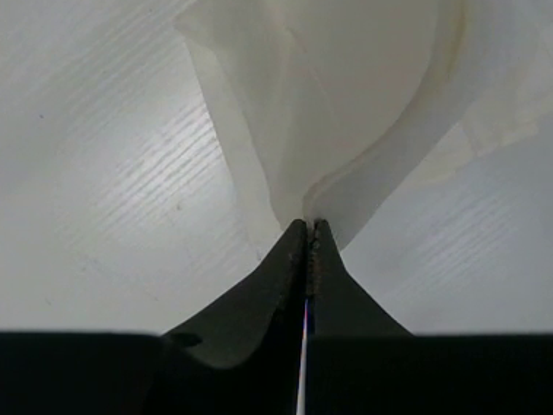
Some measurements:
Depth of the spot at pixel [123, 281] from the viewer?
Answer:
13.9 in.
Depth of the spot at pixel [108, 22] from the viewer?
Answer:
12.1 in.
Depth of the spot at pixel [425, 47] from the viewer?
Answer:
11.5 in.
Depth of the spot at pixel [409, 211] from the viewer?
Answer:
12.9 in.
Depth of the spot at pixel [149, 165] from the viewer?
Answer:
13.0 in.
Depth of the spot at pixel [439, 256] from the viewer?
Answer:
13.2 in.
